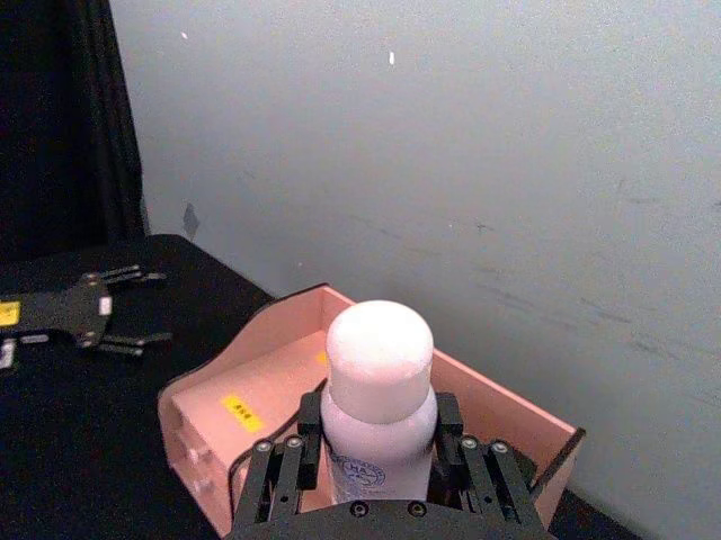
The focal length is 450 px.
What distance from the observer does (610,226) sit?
34.4 cm

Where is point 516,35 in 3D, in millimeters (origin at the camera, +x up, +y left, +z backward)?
(188, -127, -351)

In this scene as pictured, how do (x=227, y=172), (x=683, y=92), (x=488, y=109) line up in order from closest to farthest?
1. (x=683, y=92)
2. (x=488, y=109)
3. (x=227, y=172)

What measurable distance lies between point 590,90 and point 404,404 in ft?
0.995

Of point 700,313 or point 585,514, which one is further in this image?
point 585,514

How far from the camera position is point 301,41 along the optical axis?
0.521 m

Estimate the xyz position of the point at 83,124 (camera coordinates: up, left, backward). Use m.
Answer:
(0.296, 0.553, -0.888)

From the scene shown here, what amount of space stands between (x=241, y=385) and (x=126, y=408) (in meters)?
0.168

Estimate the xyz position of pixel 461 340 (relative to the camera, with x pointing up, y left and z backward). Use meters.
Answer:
(-0.076, -0.112, -0.481)

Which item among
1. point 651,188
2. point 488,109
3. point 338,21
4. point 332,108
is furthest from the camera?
point 332,108

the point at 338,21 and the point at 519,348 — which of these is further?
the point at 338,21

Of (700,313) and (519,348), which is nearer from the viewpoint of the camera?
(700,313)

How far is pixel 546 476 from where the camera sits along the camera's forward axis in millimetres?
267

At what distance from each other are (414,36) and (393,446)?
393 millimetres

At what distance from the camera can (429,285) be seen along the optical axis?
49.0 centimetres

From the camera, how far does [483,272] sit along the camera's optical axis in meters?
0.437

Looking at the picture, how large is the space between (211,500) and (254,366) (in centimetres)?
11.9

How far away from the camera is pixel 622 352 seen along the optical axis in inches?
14.33

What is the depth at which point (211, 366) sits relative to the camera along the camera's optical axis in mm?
402

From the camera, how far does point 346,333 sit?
13.5 centimetres

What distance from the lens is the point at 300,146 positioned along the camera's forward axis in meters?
0.577

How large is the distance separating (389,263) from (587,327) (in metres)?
0.224

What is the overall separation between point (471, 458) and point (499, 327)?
1.081ft
